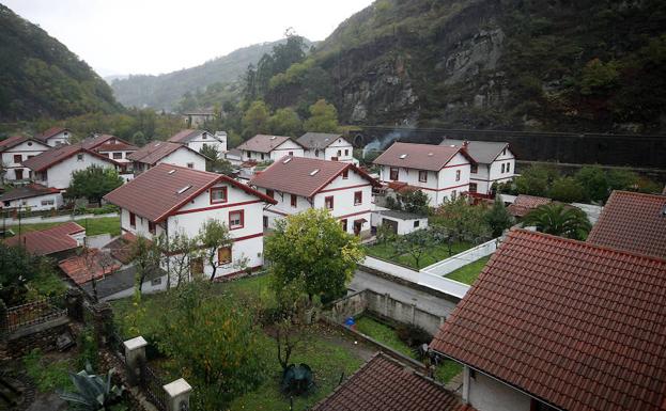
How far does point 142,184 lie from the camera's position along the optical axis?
25.6 m

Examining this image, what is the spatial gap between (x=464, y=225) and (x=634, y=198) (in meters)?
13.4

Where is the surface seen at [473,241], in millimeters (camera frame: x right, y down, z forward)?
(10017, 2600, 31812)

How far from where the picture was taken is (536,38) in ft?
241

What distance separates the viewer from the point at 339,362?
16391 mm

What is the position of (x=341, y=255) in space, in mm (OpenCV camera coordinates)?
(358, 2106, 18641)

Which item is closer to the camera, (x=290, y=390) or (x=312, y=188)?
(x=290, y=390)

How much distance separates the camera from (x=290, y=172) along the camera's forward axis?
32156 mm

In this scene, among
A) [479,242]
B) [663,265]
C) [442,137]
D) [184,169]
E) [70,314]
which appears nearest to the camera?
[663,265]

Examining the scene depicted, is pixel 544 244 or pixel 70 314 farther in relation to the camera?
pixel 70 314

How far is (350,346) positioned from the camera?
17719mm

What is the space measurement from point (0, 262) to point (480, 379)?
52.2 feet

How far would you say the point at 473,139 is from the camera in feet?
220

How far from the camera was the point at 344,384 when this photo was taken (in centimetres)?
1101

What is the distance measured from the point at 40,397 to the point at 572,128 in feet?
217

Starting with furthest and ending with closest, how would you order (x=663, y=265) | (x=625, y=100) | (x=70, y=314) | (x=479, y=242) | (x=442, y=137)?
1. (x=442, y=137)
2. (x=625, y=100)
3. (x=479, y=242)
4. (x=70, y=314)
5. (x=663, y=265)

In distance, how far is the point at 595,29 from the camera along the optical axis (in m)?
68.2

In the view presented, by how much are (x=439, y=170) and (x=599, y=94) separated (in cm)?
3763

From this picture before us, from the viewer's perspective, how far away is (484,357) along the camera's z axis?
352 inches

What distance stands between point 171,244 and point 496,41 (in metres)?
73.8

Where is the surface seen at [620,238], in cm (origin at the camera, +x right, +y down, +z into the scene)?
(1072, 124, 1658)

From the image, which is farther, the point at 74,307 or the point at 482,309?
the point at 74,307

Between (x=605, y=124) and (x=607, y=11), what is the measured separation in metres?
21.5
